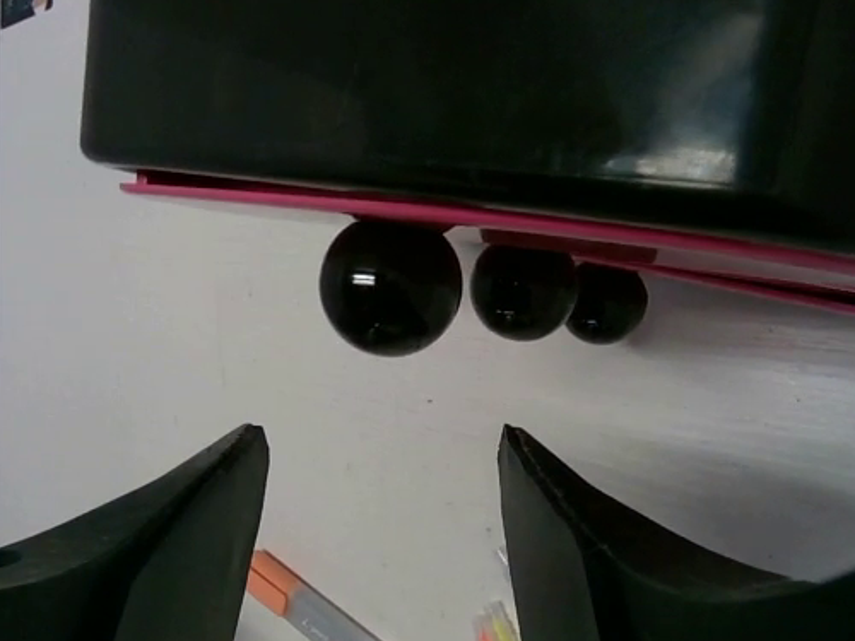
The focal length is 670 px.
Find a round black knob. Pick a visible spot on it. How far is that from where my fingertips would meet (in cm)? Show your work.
Where the fingertips would meet: at (382, 443), depth ≈ 14.9 cm
Round black knob: at (389, 277), depth ≈ 13.6 cm
Forward = object depth − fingertip depth = 13.6 − 14.9 = -1.3 cm
Right of the fingertips ≈ 0.2 cm
Down from the fingertips ≈ -3.5 cm
Total distance = √(forward² + right² + down²) = √((-1.3)² + 0.2² + (-3.5)²) = 3.7 cm
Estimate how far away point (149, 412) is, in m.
0.49
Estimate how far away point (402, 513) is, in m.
0.34
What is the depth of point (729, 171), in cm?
7.3
